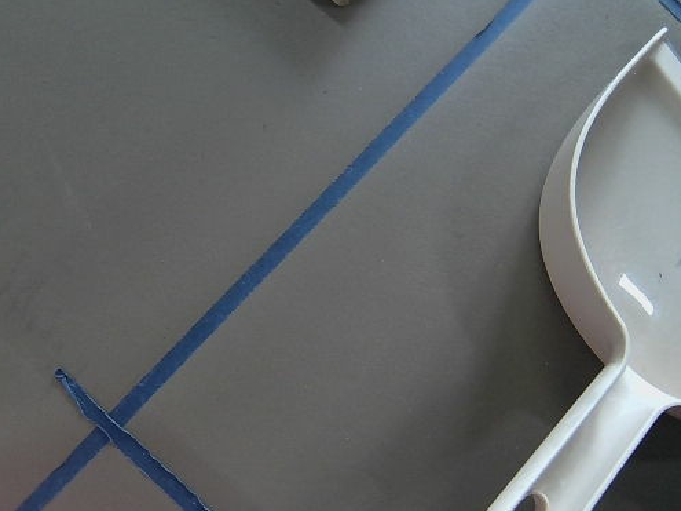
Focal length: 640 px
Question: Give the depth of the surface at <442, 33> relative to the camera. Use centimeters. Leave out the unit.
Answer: 37.3

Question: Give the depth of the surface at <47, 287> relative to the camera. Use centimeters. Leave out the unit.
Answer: 32.1

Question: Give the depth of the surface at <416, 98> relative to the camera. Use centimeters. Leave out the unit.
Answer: 36.5

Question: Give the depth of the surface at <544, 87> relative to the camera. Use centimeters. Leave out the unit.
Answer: 37.7

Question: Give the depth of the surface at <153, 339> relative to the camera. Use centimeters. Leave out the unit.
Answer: 32.4

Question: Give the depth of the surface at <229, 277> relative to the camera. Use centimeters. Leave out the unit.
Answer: 33.5

